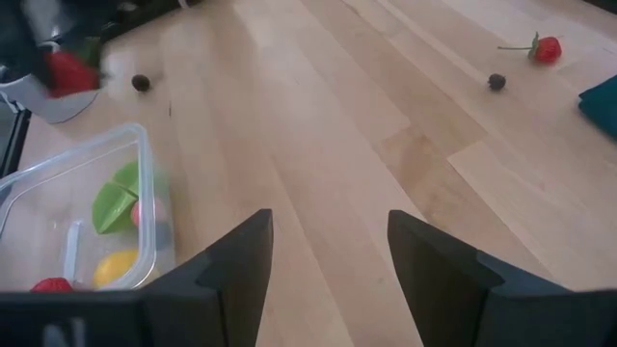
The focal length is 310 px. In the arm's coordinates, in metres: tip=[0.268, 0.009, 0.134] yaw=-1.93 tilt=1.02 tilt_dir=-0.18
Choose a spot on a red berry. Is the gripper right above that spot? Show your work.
Red berry: at (547, 48)
Going straight down, the gripper lands at: (379, 315)
Gap right in the image ≈ 0.194 m
Gap up in the image ≈ 0.226 m
Image right, in the arm's axes = (cos(yaw), sin(yaw)) = (cos(-1.93), sin(-1.93)) = (-0.352, -0.936)
Image up, in the arm's axes = (-sin(yaw), cos(yaw)) = (0.936, -0.352)
Move = gap right × image right + gap up × image up = 0.194 × (-0.352, -0.936) + 0.226 × (0.936, -0.352) = (0.143, -0.261) m
Goal = tip + move = (0.268, 0.009) + (0.143, -0.261) = (0.411, -0.252) m
Length of the move = √(0.143² + (-0.261)²) = 0.298 m
Lined up (within 0.02 m)? 0.298 ≥ 0.02, so no
